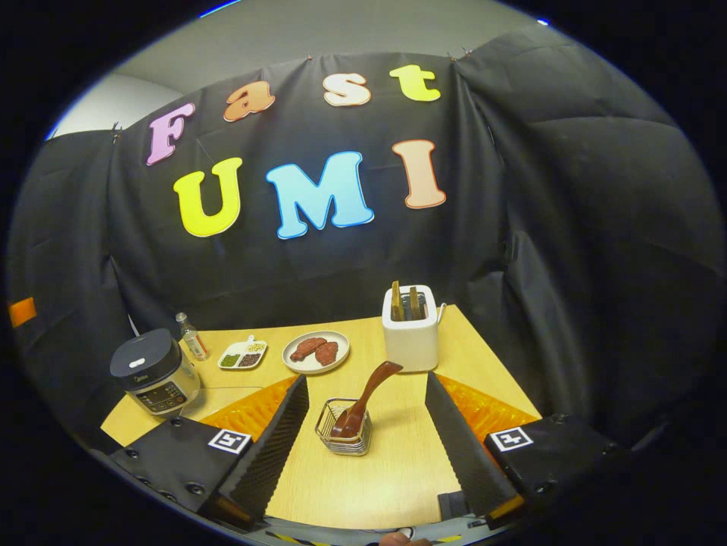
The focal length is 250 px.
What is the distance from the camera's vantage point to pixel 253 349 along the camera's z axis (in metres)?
0.729

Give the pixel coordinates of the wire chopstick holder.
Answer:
[343,428]

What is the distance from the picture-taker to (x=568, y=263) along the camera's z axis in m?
0.614

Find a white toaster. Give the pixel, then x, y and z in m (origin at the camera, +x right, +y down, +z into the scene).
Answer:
(410, 337), at (0.104, 0.160, 0.510)

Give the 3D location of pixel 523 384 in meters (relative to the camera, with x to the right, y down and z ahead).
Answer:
(0.662, 0.513, 0.743)

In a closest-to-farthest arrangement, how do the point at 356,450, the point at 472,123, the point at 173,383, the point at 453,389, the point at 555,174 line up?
the point at 453,389 < the point at 356,450 < the point at 173,383 < the point at 555,174 < the point at 472,123

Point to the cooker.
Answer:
(154, 371)

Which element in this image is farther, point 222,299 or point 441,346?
point 222,299

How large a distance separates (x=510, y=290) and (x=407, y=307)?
0.605m

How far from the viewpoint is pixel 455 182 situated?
935 millimetres

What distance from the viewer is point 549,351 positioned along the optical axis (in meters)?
0.661

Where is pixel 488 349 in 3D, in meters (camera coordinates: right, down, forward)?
(0.341, 0.232, 0.570)

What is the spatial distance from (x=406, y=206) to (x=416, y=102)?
1.930ft

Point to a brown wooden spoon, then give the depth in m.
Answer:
[364, 398], 0.355 m

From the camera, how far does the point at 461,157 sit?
0.889m

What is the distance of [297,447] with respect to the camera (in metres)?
0.348

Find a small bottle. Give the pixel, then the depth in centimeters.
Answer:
[192,337], 65.8 centimeters

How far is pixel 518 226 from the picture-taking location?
0.857 m

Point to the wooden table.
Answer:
(372, 486)

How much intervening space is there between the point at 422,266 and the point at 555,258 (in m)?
0.563

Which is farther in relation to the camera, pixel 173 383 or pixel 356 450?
pixel 173 383

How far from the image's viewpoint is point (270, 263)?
939 millimetres

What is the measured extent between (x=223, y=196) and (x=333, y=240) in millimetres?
513
